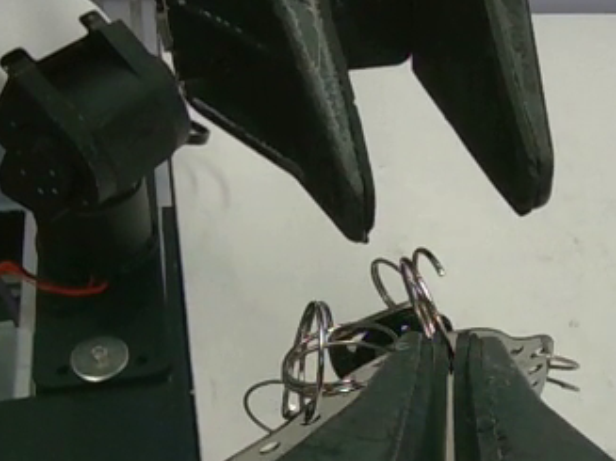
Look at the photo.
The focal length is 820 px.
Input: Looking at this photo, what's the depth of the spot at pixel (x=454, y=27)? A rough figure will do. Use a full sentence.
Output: Along the camera's viewing axis, the spot at pixel (x=454, y=27) is 168mm out.
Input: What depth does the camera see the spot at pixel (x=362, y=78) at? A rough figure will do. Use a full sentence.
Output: Seen from the camera, the spot at pixel (x=362, y=78) lies at a depth of 684mm.
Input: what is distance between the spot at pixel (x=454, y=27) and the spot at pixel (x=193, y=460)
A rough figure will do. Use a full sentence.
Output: Going straight from the spot at pixel (x=454, y=27) to the spot at pixel (x=193, y=460) covers 329mm.
